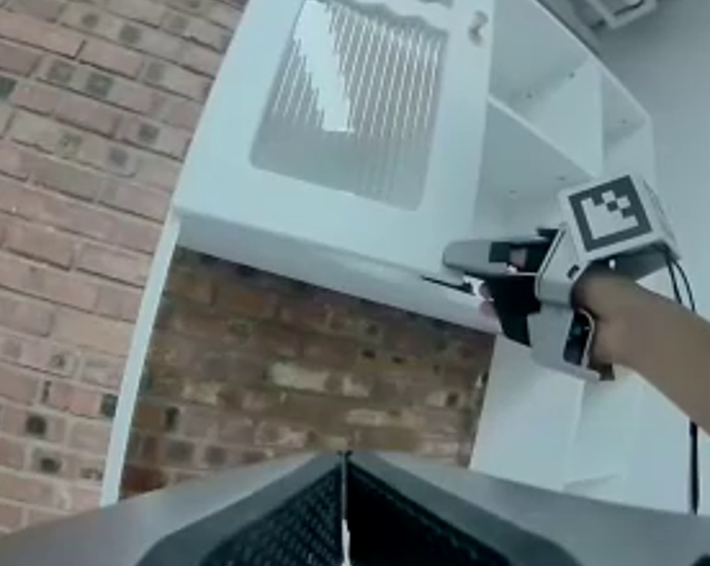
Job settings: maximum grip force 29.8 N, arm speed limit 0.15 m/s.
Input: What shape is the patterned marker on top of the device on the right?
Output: The marker is square.
Input: How far away from the viewer does the door @ column 369, row 78 sit? (Unit: meters)
Output: about 0.426 meters
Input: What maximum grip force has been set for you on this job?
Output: 29.8 N
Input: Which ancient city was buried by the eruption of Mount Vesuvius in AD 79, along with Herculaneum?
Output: Pompeii
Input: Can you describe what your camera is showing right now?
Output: A white cabinet with a ribbed glass panel in its door and open shelves to the right stands against brickwork, seen at a tilt. A hand on the right holds a gripper device with a black-and-white square marker on it, close to the bottom edge of the cabinet door. Part of a dark and grey gripper is visible along the bottom of the view.
Input: distance the door @ column 369, row 78 and the point at column 667, row 253
(Unit: meters)
Output: about 0.359 meters
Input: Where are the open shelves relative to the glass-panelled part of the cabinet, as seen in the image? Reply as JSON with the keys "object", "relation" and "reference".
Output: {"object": "open shelves", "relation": "to the right of", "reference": "glass-panelled part of the cabinet"}
